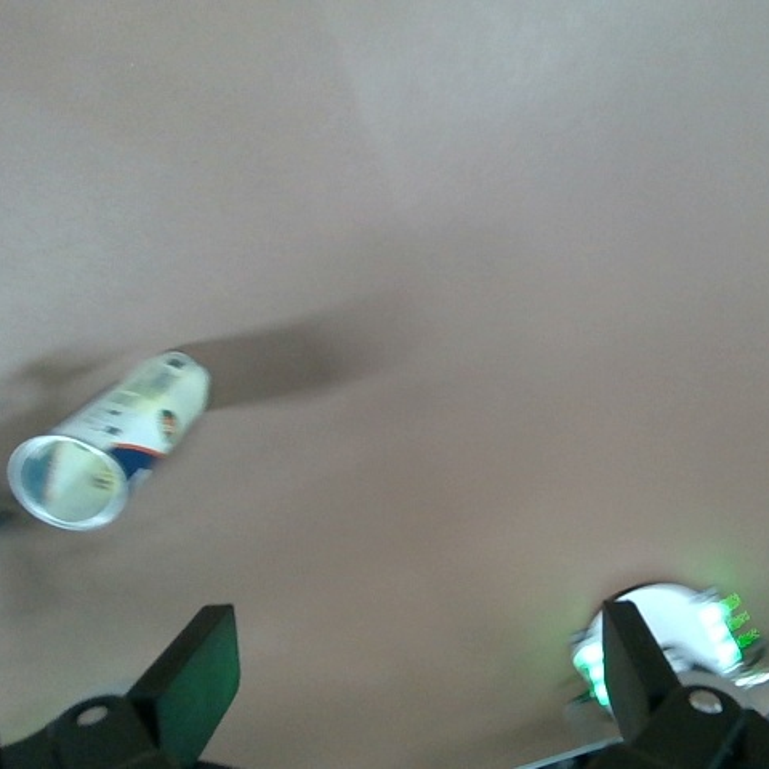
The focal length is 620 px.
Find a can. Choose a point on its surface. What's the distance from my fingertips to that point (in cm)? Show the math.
Where the fingertips would meet: pixel (421, 612), depth ≈ 16.4 cm
Can: pixel (76, 476), depth ≈ 50.0 cm
Ahead = object depth - fingertip depth = 50.0 - 16.4 = 33.6 cm
Right of the fingertips ≈ -30.3 cm
Down from the fingertips ≈ 1.3 cm
Straight-line distance = √(ahead² + right² + down²) = √(33.6² + (-30.3)² + 1.3²) = 45.3 cm
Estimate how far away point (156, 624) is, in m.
0.747
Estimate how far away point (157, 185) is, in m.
0.568
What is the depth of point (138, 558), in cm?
71.2
